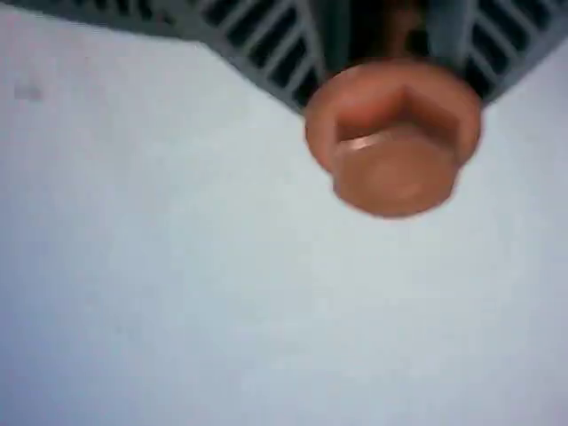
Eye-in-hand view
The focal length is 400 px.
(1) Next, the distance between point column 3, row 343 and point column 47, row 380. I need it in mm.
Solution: Point column 47, row 380 lies at a distance from point column 3, row 343 of about 32 millimeters.
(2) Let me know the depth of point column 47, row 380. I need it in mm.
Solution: The camera is separated from point column 47, row 380 by 205 millimeters.
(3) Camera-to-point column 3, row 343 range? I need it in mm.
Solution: In this image, the depth of point column 3, row 343 is roughly 210 millimeters.
